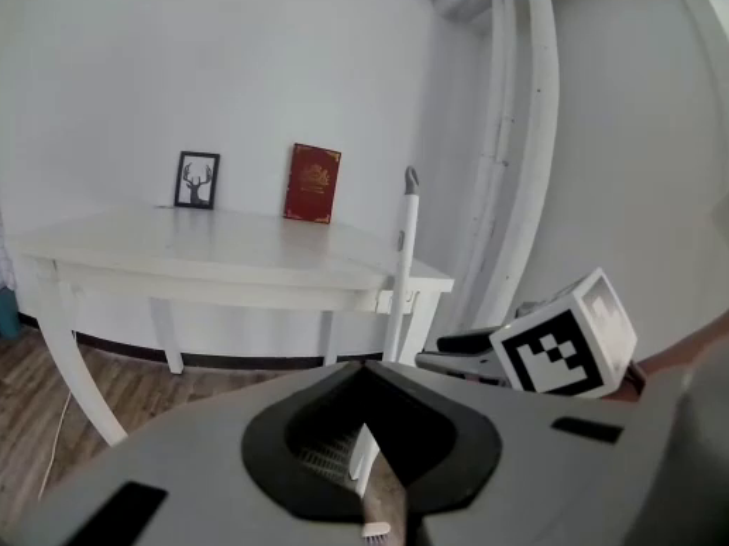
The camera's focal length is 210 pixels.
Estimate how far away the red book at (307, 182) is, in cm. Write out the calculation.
Physical size ≈ 16.6 cm
Opposite edges: (288, 180), (334, 187)
Size in the image = √((334 - 288)² + (187 - 180)²) = 47 px
Depth = focal length · physical size / size in the image = 210 · 16.6 / 47 = 74.2 cm
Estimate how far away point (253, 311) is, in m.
0.805
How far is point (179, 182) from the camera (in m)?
0.604
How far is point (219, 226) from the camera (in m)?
0.416
